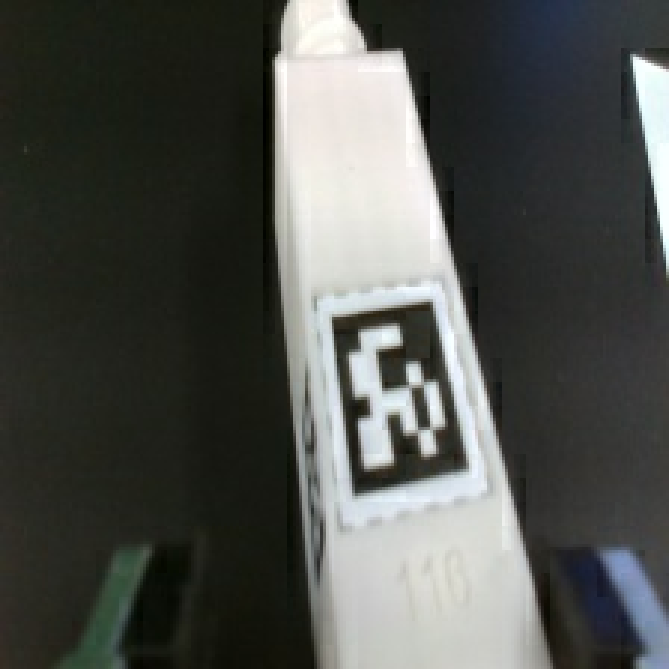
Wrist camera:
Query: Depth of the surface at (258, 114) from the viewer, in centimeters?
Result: Roughly 14.4 centimeters
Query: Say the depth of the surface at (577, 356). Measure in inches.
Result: Roughly 5.1 inches
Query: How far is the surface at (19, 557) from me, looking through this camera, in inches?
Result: Roughly 3.8 inches
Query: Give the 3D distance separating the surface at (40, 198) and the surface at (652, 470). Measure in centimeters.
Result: Roughly 16.3 centimeters
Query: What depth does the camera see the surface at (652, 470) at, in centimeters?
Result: Roughly 11.9 centimeters
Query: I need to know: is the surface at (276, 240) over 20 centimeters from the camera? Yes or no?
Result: No
